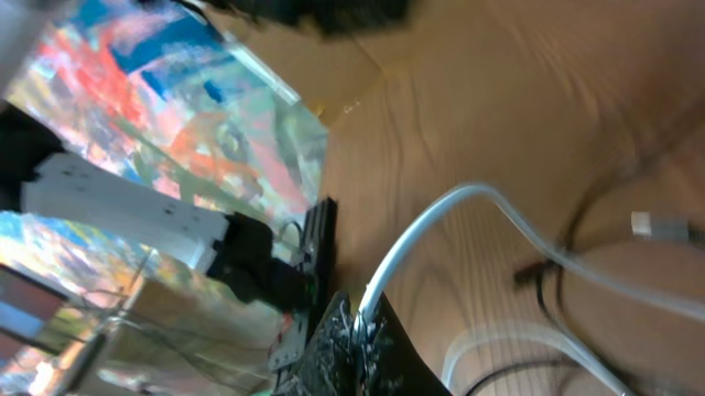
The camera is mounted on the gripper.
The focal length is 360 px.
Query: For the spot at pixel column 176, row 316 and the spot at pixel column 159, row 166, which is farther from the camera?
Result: The spot at pixel column 176, row 316.
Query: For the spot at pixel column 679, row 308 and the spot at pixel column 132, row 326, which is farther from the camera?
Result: The spot at pixel column 132, row 326.
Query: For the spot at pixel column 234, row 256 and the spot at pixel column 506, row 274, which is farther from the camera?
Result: The spot at pixel column 234, row 256.
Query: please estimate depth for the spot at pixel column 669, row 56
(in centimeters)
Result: 33.7 centimeters.
